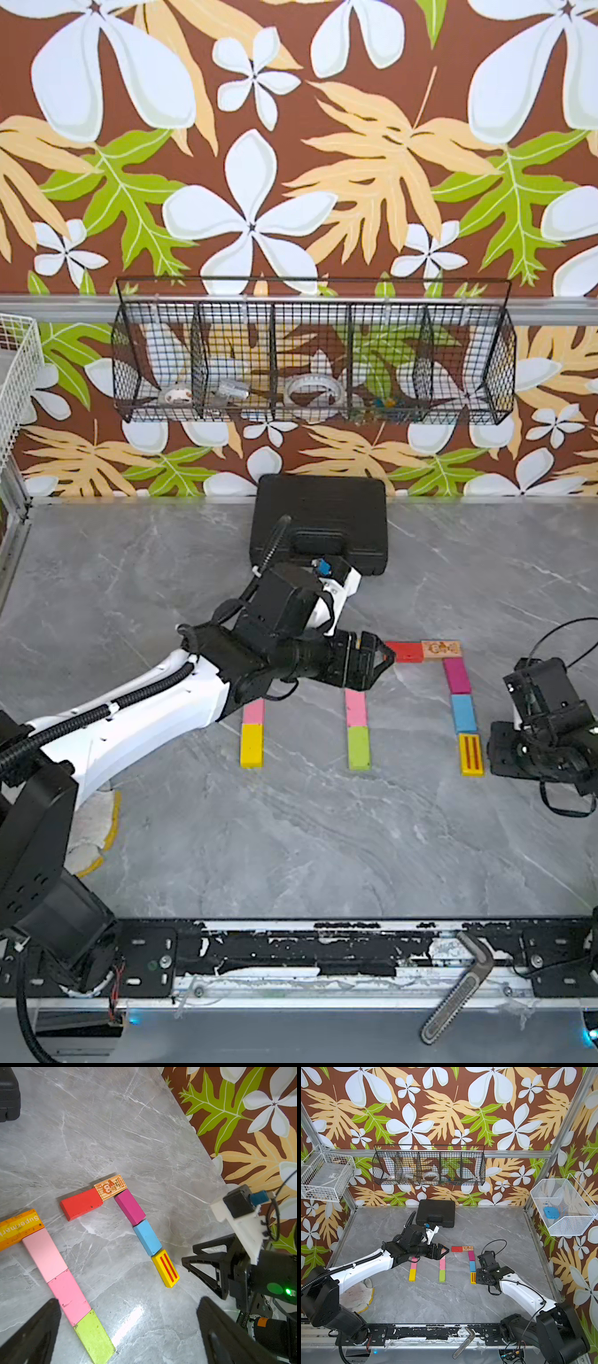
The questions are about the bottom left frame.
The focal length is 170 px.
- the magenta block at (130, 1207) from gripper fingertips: 0.216 metres
